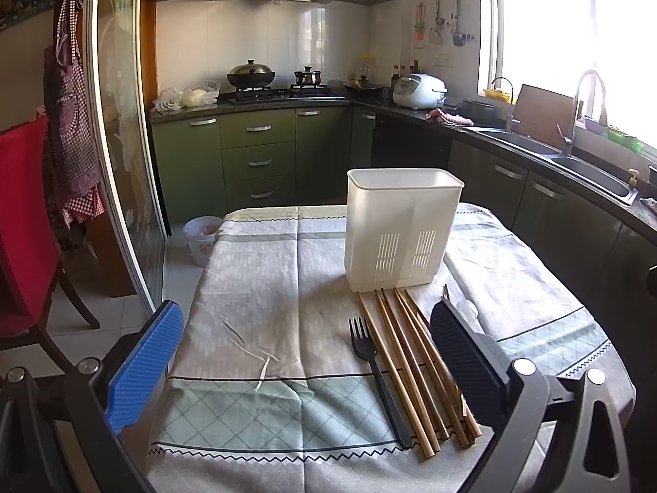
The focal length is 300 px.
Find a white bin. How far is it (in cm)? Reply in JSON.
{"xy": [401, 211], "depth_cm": 33.6}
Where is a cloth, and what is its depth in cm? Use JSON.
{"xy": [272, 434], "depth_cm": 22.4}
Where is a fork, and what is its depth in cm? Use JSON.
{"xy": [363, 344], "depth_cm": 31.7}
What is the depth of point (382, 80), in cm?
211.1
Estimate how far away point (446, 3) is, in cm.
141.8
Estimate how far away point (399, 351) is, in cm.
30.5
